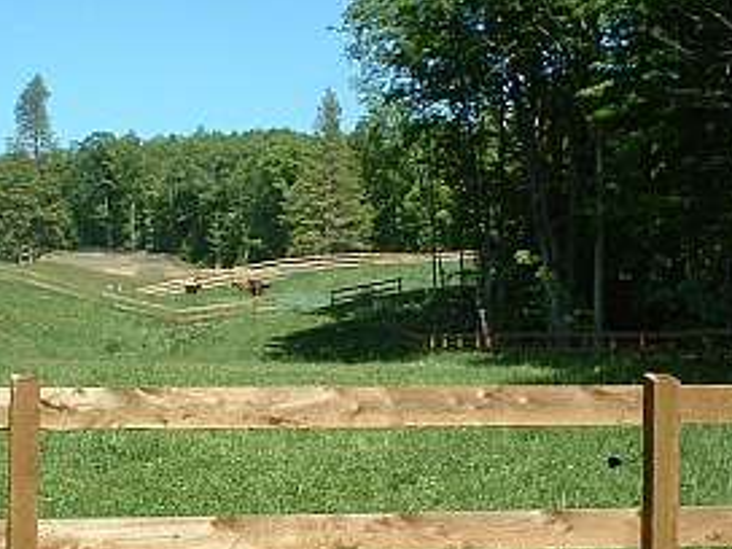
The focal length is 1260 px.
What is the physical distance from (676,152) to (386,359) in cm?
1155

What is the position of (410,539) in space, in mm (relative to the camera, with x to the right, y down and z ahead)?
(191, 1151, 5462)

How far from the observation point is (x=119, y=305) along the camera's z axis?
224 feet

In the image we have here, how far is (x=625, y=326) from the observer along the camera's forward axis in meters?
46.9

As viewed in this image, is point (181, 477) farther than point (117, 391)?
Yes

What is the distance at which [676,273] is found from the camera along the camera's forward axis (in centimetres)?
4548

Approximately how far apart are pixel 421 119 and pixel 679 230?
9.63 metres

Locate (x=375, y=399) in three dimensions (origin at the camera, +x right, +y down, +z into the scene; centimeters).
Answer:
(4, 56, 566)

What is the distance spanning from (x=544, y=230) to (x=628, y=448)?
1145 inches

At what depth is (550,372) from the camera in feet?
92.9

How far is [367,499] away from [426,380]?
14.2 m

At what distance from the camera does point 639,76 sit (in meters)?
37.0

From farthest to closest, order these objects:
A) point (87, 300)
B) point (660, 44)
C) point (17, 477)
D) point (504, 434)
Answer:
point (87, 300), point (660, 44), point (504, 434), point (17, 477)

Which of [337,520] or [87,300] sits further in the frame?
[87,300]

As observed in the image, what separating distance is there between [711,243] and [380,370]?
15.8 meters

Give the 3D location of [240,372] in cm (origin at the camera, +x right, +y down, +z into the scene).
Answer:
(-284, 224, 2840)

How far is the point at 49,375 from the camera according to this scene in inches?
1088

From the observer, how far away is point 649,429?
5.81 meters

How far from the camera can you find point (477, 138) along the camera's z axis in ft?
157

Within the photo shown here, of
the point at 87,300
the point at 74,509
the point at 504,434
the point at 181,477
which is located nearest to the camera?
the point at 74,509

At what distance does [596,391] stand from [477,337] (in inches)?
1584

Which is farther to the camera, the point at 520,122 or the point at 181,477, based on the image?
the point at 520,122

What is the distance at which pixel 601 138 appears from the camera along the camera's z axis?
134 ft
